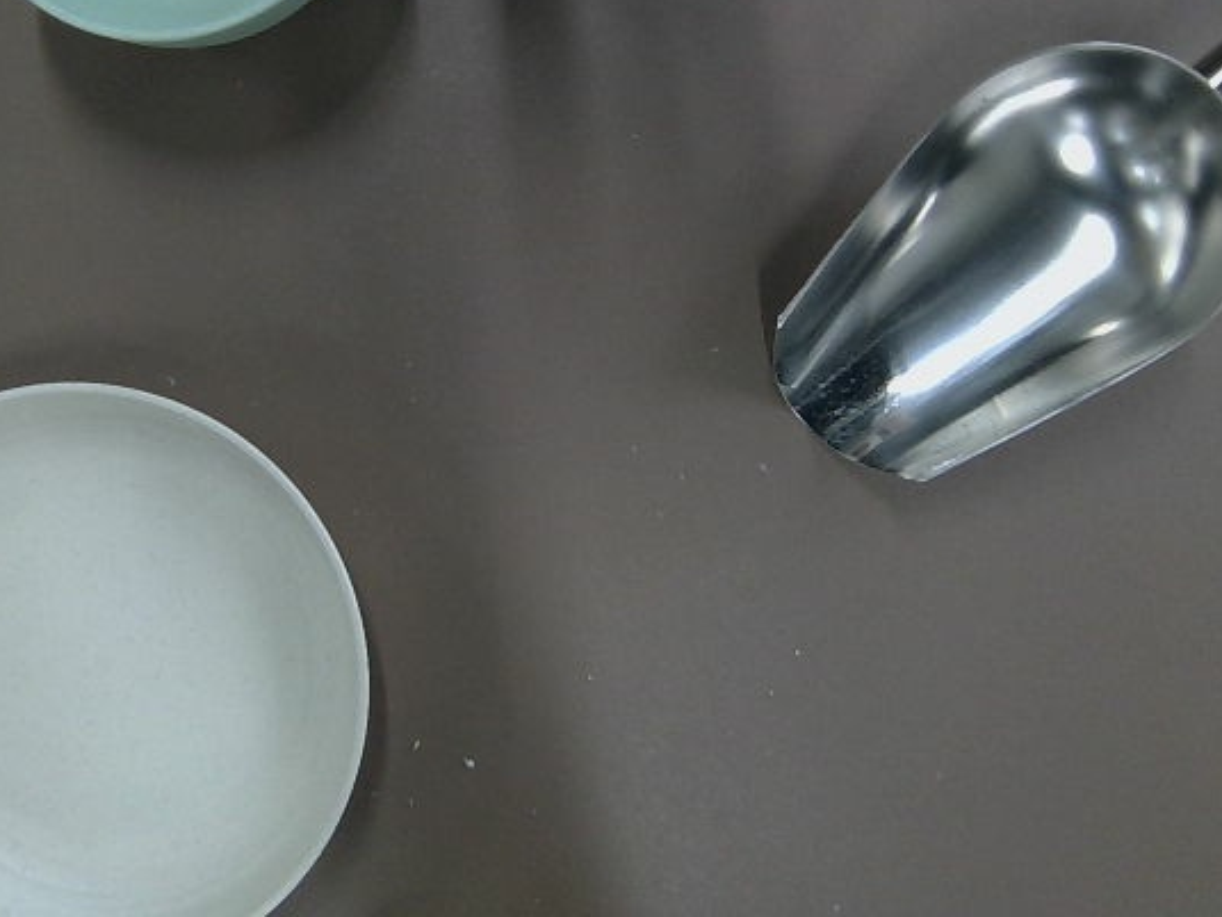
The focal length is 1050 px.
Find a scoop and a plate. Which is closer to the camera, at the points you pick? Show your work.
Scoop: at (1038, 254), depth ≈ 32.7 cm
Plate: at (80, 655), depth ≈ 37.3 cm
Compare the depths: 32.7 < 37.3
Closer to the camera: scoop
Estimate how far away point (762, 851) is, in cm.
35.6
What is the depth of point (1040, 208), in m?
0.326
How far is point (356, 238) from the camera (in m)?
0.369
